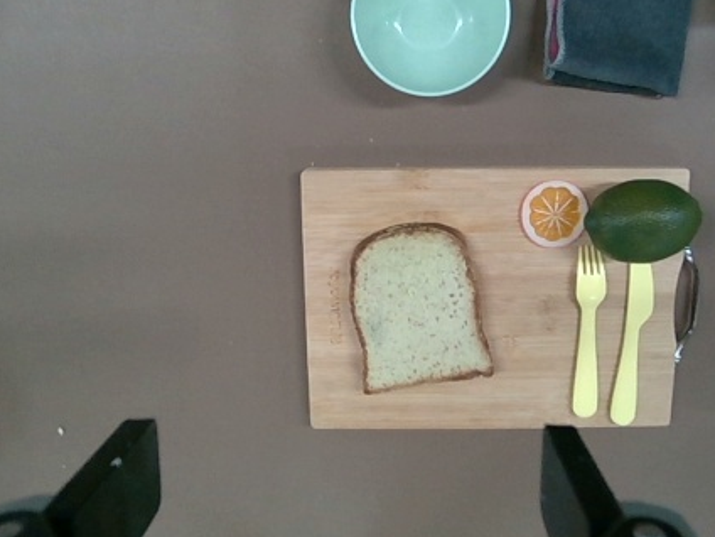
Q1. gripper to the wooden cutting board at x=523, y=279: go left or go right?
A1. Right, judging by the image.

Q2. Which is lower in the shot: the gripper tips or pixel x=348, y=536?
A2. Pixel x=348, y=536 is lower in the shot.

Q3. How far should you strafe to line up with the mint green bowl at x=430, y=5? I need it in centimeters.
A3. From here, 4.0 cm right.

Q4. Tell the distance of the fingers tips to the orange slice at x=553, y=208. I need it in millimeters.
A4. I estimate 415 mm.

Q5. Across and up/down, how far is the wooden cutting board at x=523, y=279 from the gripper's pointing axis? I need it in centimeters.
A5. It's 12.3 cm right and 5.4 cm down.

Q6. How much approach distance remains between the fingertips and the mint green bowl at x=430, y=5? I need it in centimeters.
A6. Something like 38.4 cm.

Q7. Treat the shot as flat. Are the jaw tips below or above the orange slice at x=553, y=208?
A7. In the shot, the jaw tips are below the orange slice at x=553, y=208.

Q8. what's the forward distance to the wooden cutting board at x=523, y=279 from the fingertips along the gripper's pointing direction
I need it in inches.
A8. It's 15.7 in.

